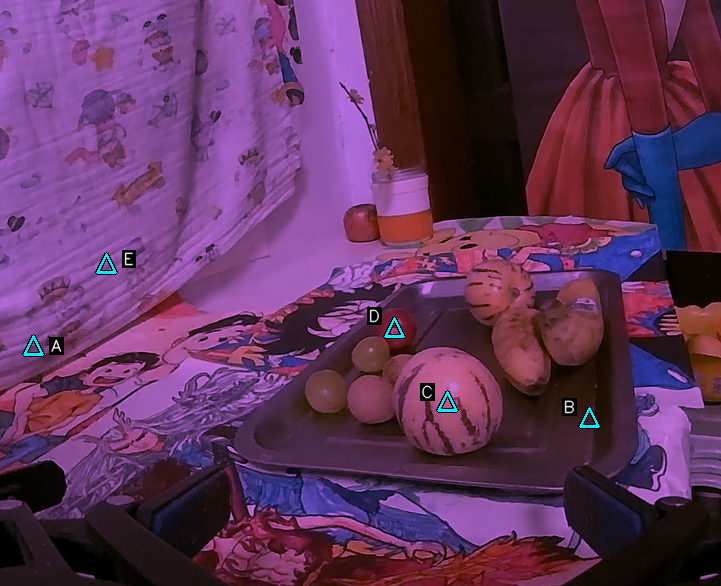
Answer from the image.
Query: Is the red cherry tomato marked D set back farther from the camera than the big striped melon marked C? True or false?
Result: True
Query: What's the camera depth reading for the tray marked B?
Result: 23.1cm
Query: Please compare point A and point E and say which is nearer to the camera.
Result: Point A
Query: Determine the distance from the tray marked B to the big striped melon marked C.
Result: 8.0cm
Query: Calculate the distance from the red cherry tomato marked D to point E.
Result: 29.4cm
